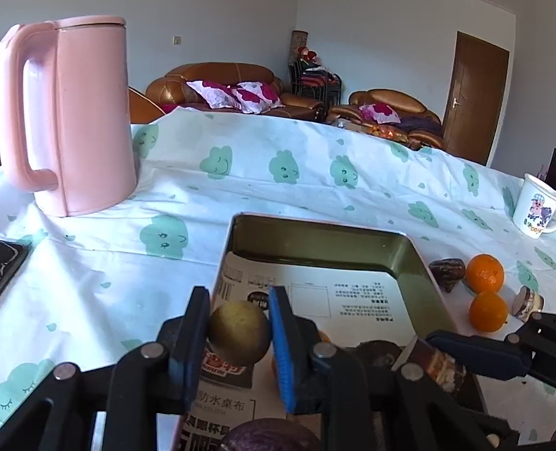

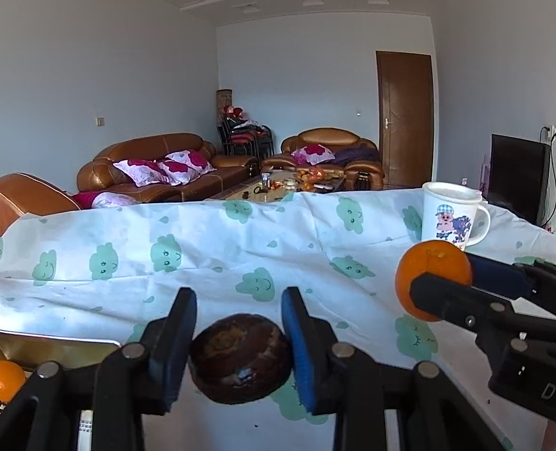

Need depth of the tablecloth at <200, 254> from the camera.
Approx. 0.38 m.

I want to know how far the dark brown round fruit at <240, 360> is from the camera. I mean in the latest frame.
Approx. 0.09 m.

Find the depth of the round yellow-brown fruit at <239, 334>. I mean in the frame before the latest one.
Approx. 0.10 m.

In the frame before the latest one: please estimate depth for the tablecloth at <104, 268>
Approx. 0.20 m.

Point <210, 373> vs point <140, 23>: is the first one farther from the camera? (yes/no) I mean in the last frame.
No.

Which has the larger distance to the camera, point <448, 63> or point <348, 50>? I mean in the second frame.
Point <348, 50>.

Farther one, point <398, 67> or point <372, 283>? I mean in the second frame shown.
Point <398, 67>.

